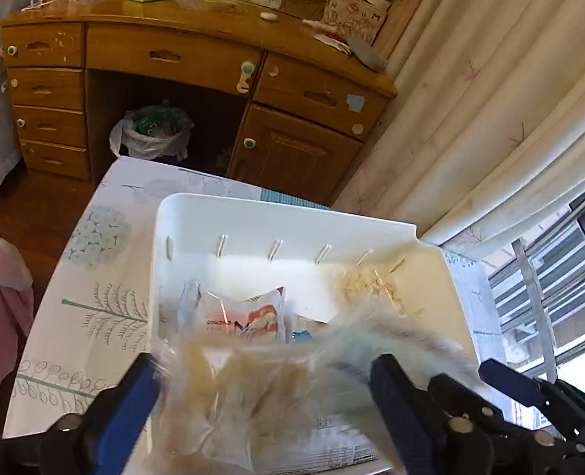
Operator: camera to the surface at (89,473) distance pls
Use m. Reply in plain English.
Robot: The camera sees the surface at (89,473) at a depth of 0.050 metres.
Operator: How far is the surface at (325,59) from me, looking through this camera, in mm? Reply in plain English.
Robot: From the viewpoint of this photo, the surface at (325,59) is 721 millimetres away.
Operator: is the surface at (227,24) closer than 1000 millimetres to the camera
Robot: Yes
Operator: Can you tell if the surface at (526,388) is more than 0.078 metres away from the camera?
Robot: Yes
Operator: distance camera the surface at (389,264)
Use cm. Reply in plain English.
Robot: Seen from the camera, the surface at (389,264) lies at a depth of 42.1 centimetres.
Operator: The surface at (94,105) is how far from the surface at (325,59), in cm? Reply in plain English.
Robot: Going straight from the surface at (325,59) to the surface at (94,105) covers 71.8 centimetres.
